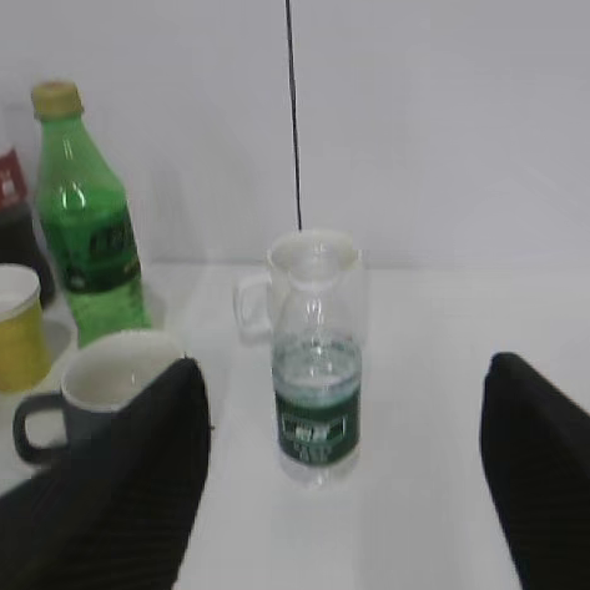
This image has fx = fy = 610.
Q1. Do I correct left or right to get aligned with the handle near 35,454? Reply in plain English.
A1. To center on the handle near 35,454, the arm must translate left.

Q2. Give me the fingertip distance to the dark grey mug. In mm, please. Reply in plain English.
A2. Distance from the claw tips to the dark grey mug is estimated at 334 millimeters.

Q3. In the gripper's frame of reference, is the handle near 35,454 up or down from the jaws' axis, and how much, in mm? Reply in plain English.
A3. To line the gripper up with the handle near 35,454 in its own frame, it must move 198 millimeters down.

